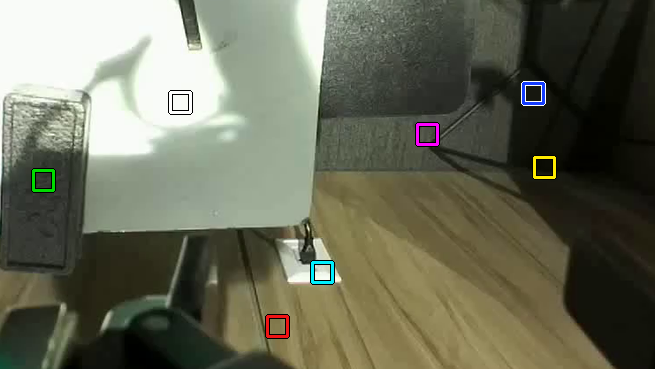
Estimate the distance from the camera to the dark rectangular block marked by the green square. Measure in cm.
41.3
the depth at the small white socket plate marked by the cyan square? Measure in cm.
97.6
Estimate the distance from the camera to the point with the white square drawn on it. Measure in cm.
43.1
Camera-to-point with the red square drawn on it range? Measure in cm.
84.1
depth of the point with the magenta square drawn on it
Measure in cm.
140.7
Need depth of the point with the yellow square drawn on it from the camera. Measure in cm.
146.6
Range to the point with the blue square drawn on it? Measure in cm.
140.3
